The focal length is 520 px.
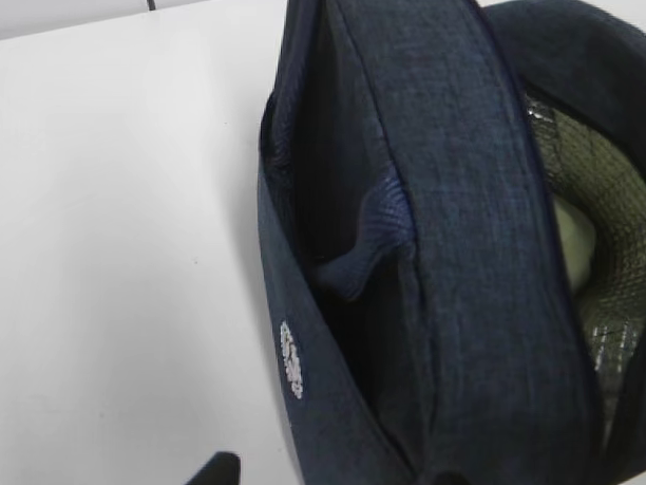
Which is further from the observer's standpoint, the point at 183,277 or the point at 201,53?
the point at 201,53

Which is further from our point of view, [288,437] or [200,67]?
[200,67]

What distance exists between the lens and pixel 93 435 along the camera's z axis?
0.30 m

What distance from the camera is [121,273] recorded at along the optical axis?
35.7 centimetres

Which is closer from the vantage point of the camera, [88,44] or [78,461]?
[78,461]

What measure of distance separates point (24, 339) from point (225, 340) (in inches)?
4.89

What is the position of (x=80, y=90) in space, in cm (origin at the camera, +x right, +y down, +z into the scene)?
(-20.5, -12.9, 43.9)

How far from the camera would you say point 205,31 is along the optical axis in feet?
1.59

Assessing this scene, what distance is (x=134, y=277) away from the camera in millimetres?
356

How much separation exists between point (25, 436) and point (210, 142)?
237mm

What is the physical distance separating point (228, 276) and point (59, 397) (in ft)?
0.40

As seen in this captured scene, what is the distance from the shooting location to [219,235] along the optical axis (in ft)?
1.23

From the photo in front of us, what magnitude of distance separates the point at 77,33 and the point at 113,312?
284mm

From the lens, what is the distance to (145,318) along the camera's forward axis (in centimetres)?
34.1

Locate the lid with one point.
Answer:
(572, 247)

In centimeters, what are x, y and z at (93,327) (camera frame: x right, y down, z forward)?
(-14.7, 5.4, 33.7)

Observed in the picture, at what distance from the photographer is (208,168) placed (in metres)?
0.40

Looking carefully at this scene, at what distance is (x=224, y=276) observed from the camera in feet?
1.18
